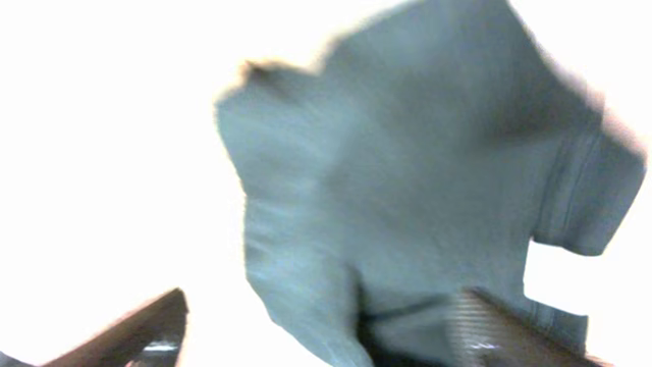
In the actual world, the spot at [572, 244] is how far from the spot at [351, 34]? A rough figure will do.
17 cm

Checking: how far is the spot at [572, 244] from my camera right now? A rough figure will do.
18 cm

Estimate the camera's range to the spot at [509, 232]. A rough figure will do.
19 cm

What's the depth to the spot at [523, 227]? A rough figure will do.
18 cm

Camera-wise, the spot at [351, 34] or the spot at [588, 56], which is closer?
the spot at [588, 56]

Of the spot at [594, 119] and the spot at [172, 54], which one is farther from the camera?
the spot at [172, 54]

